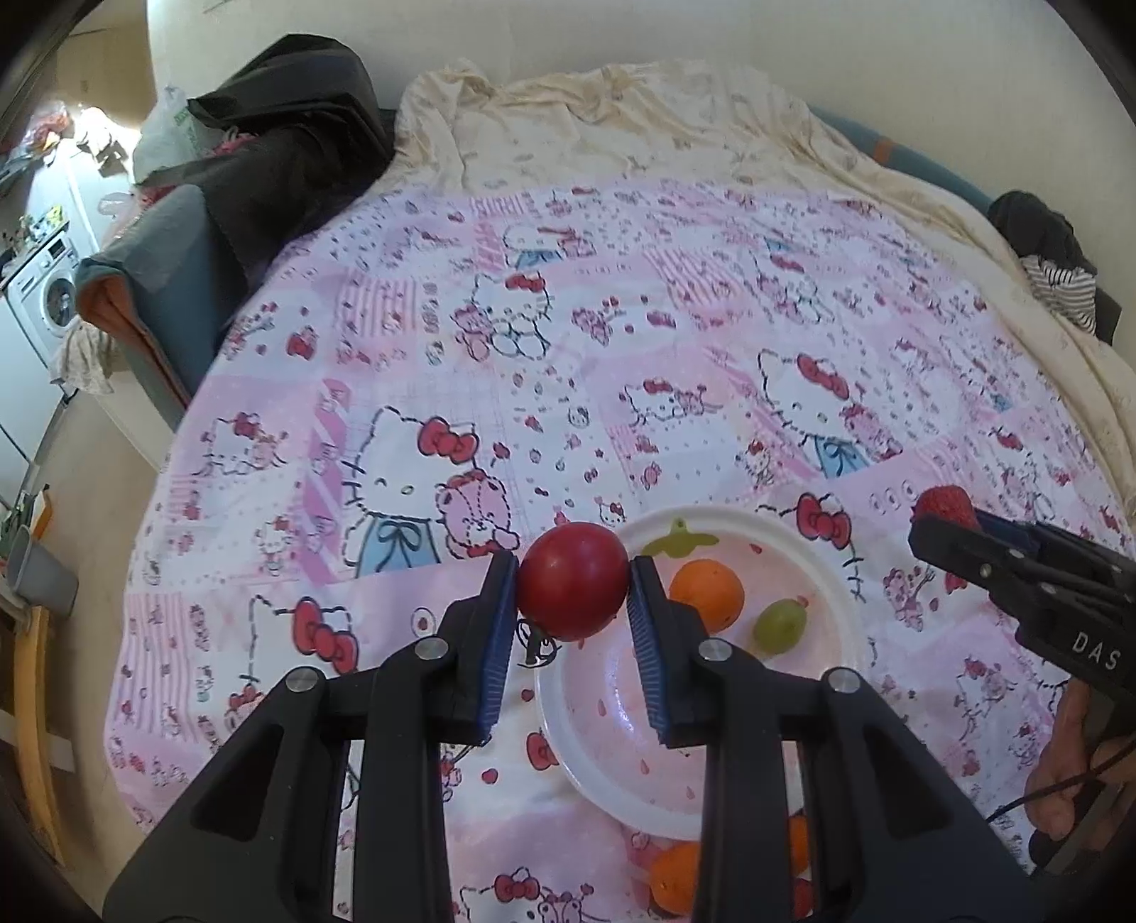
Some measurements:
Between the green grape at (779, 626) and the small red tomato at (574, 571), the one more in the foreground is the small red tomato.
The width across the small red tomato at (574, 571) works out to 3 cm.
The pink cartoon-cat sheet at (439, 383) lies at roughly 33 cm from the camera.
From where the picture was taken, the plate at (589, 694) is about 21 cm away.
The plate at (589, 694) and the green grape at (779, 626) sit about 11 cm from each other.
